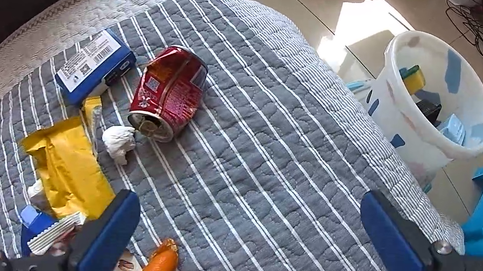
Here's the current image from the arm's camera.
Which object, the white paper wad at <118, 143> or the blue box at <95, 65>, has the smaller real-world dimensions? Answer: The white paper wad.
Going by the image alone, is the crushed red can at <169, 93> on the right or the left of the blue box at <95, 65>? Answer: Right.
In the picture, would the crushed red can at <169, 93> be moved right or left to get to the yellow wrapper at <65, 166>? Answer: Left.
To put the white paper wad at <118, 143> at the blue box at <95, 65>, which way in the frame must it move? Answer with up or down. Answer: Up.
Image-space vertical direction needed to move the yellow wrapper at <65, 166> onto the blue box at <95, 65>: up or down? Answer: Up.
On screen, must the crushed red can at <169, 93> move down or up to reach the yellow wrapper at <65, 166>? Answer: Down.
